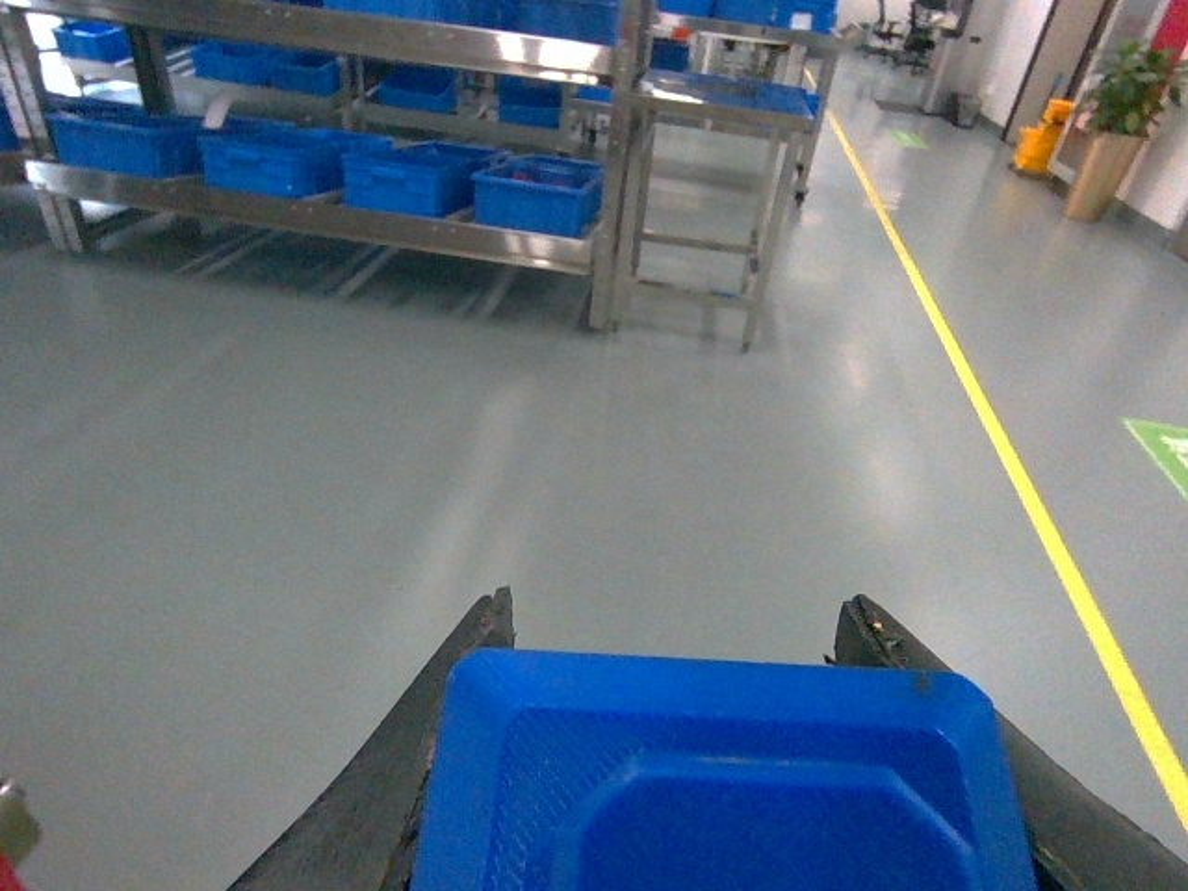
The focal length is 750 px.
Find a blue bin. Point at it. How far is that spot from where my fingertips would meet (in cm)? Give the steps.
Where the fingertips would meet: pixel (676, 634), depth ≈ 10.0 cm
Blue bin: pixel (591, 771), depth ≈ 6.0 cm
Forward = object depth - fingertip depth = 6.0 - 10.0 = -4.0 cm
Right of the fingertips ≈ -1.0 cm
Down from the fingertips ≈ 0.2 cm
Total distance = √(forward² + right² + down²) = √((-4.0)² + (-1.0)² + 0.2²) = 4.1 cm
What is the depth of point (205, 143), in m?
2.301
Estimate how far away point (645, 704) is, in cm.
6.3
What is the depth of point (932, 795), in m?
0.066
